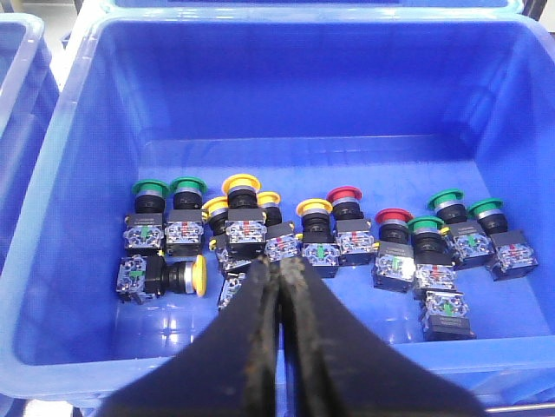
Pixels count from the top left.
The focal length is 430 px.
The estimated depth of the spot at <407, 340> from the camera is 384mm.
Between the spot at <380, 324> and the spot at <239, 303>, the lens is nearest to the spot at <239, 303>.
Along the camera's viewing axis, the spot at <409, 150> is 524mm out.
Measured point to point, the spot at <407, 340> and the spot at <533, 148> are 220mm apart.
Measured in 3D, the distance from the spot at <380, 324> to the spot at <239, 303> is 338mm.
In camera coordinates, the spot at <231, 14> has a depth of 400mm.
